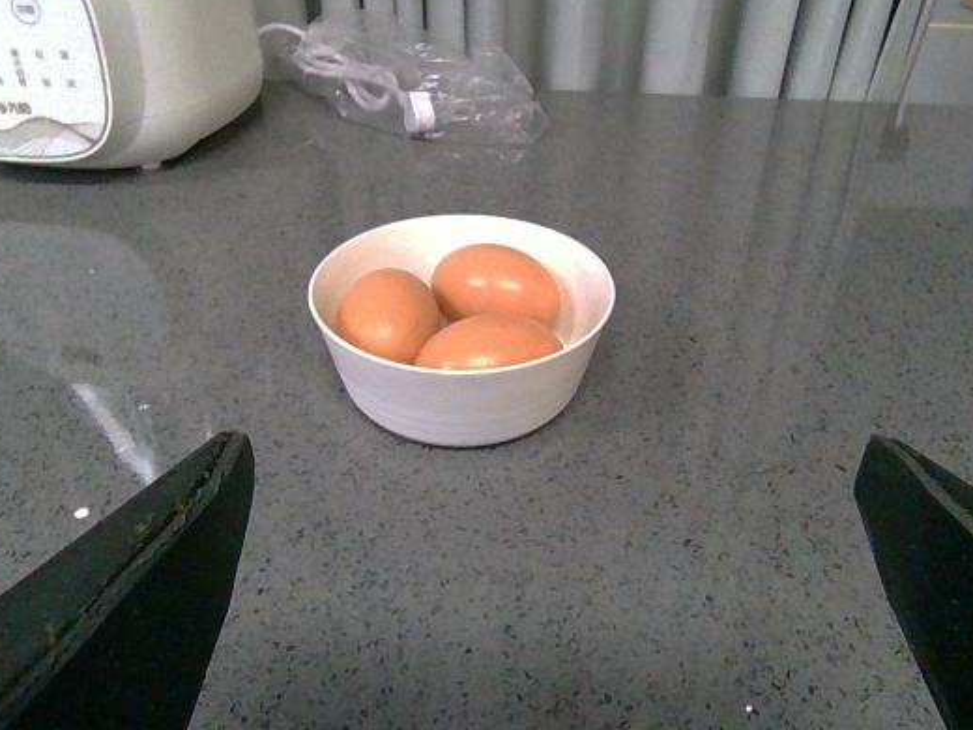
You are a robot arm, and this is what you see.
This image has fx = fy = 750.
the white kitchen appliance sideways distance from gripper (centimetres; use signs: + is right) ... -24
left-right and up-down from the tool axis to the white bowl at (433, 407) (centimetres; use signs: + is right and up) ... (-3, -9)
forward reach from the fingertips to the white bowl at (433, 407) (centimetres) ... 13
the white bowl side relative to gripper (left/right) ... left
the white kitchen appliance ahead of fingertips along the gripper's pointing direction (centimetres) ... 36
